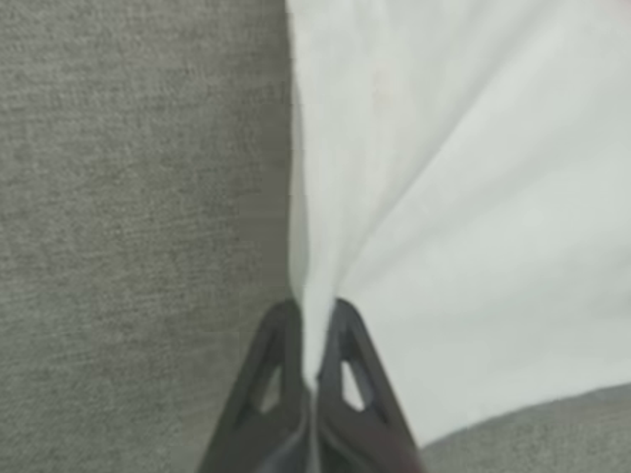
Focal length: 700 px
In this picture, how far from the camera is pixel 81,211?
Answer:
approx. 13.7 centimeters
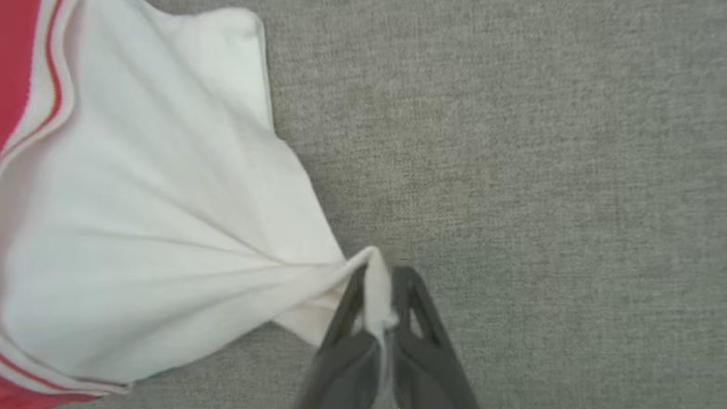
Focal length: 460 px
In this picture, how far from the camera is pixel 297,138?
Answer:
approx. 13.8 centimeters
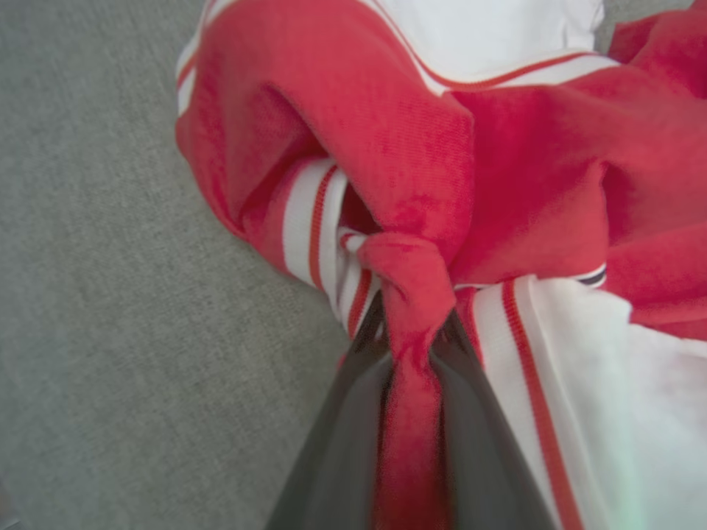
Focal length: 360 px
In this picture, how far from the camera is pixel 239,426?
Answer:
approx. 11.1 centimeters
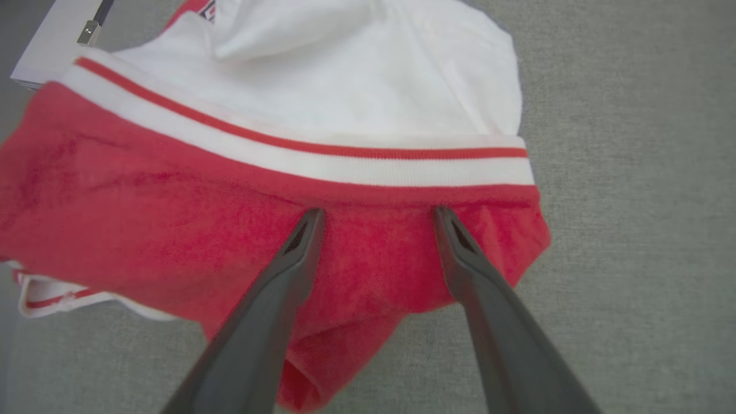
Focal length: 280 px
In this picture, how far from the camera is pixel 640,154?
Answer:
approx. 12.7 centimeters
